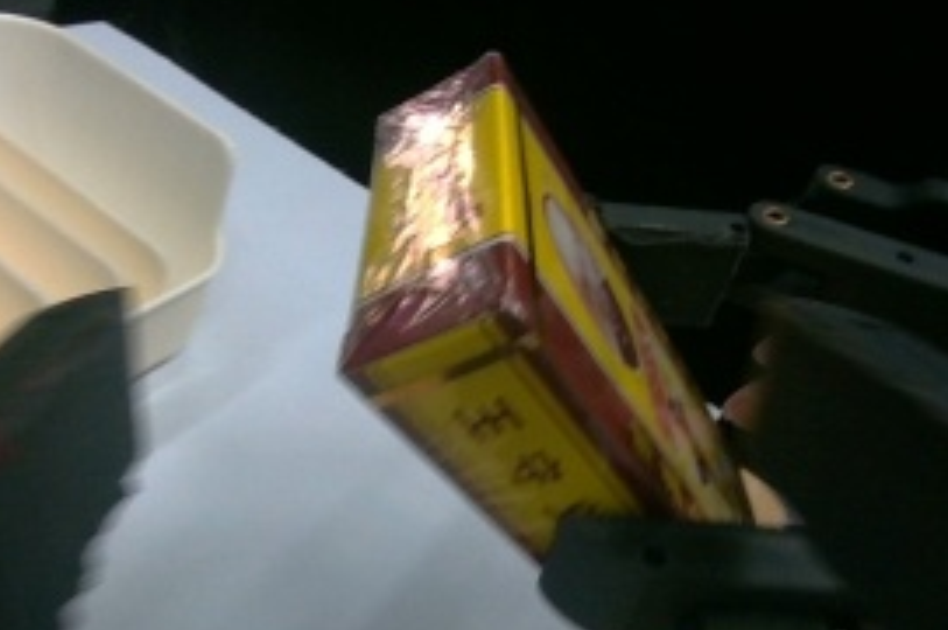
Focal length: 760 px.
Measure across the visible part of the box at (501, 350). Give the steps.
True size ≈ 6.6 cm
Endpoints: (376, 135), (594, 510)
Size in the image = √((594 − 376)² + (510 − 135)²) = 434 px
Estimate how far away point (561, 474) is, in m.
0.096
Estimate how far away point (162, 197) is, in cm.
31.7
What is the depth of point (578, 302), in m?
0.102
